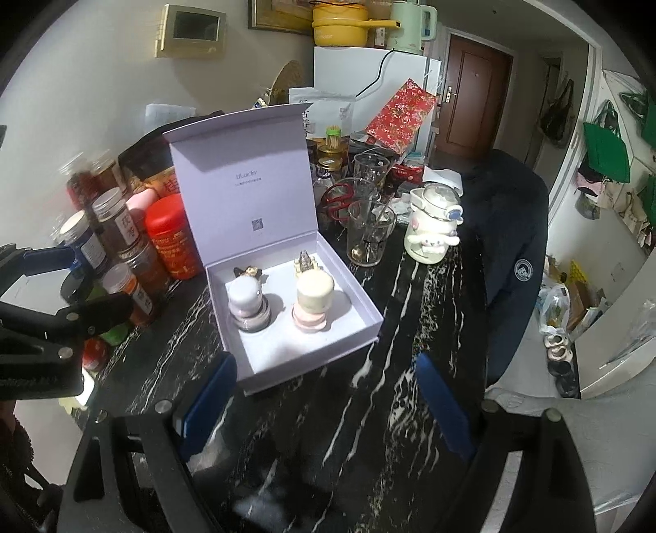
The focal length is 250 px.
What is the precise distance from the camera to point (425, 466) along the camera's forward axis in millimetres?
264

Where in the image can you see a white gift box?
(349, 328)

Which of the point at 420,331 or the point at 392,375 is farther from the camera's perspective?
the point at 420,331

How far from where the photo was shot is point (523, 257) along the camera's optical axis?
0.450 metres

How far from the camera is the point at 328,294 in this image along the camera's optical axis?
351mm

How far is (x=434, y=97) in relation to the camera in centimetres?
57.8

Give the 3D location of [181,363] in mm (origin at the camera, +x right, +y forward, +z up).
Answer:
(-238, 355, -132)

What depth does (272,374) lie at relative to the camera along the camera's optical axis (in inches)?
12.56

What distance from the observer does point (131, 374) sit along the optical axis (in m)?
0.327

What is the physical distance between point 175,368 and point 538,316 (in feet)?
6.533

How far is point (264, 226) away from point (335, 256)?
13.8cm

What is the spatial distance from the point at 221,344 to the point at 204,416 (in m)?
0.333

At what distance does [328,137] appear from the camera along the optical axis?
23.35 inches

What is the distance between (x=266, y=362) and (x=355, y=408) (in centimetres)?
15.0

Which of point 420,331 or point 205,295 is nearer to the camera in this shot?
point 420,331

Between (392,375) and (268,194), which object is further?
(268,194)

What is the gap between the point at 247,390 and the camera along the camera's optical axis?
32.6cm

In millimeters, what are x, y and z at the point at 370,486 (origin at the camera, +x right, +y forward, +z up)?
(60, 250, -269)
